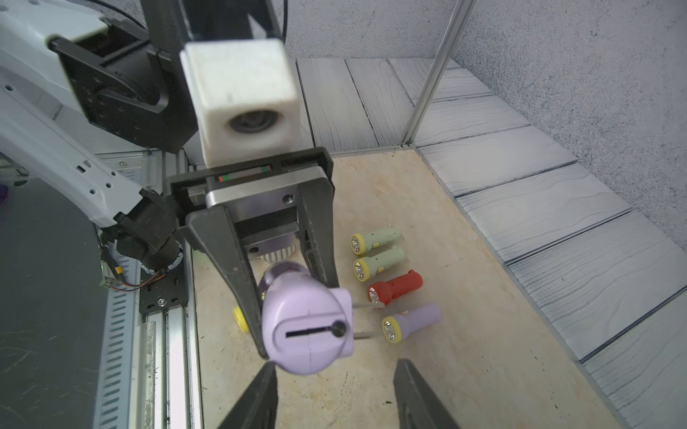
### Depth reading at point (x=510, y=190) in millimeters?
604 millimeters

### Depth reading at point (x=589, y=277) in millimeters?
489 millimeters

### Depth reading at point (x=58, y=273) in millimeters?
417 millimeters

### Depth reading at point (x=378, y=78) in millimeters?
666 millimeters

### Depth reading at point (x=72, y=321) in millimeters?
384 millimeters

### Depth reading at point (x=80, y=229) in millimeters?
465 millimeters

